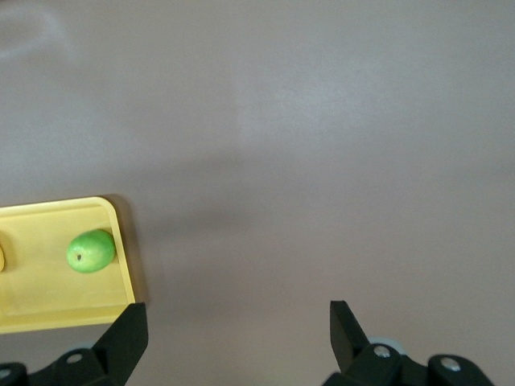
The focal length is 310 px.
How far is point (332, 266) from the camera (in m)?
0.631
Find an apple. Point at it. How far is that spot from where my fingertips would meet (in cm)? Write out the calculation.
Where the fingertips would meet: pixel (238, 307), depth ≈ 16.4 cm
Apple: pixel (92, 249), depth ≈ 56.6 cm
Ahead = object depth - fingertip depth = 56.6 - 16.4 = 40.2 cm
Right of the fingertips ≈ -29.5 cm
Down from the fingertips ≈ 4.2 cm
Total distance = √(ahead² + right² + down²) = √(40.2² + (-29.5)² + 4.2²) = 50.0 cm
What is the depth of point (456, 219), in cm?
60.3
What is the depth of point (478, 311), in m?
0.643
